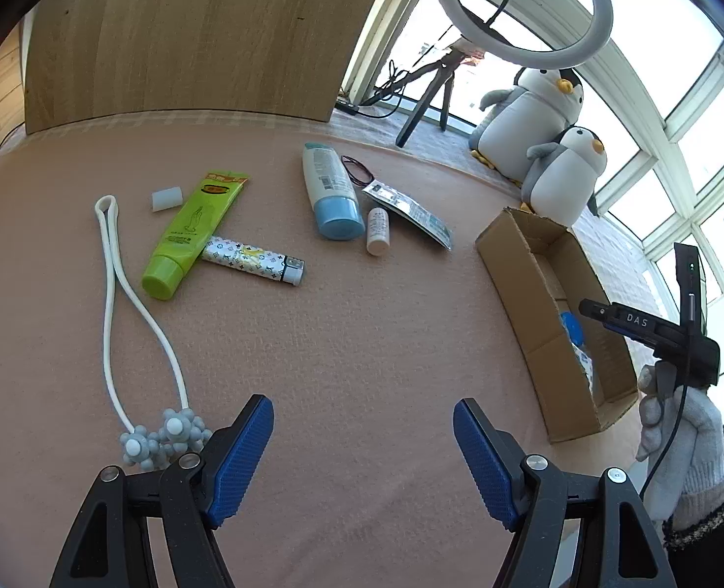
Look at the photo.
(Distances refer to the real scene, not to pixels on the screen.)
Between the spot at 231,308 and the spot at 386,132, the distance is 38.8 centimetres.
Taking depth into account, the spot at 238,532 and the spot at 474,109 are 75.5 centimetres apart.
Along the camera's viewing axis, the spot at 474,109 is 54.1 centimetres out.
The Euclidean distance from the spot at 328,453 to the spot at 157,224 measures 23.2 centimetres.
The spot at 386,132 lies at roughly 44.4 centimetres from the camera.
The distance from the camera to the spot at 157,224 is 21.7 centimetres.
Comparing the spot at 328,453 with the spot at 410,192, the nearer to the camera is the spot at 328,453.
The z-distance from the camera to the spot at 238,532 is 12.8 centimetres.
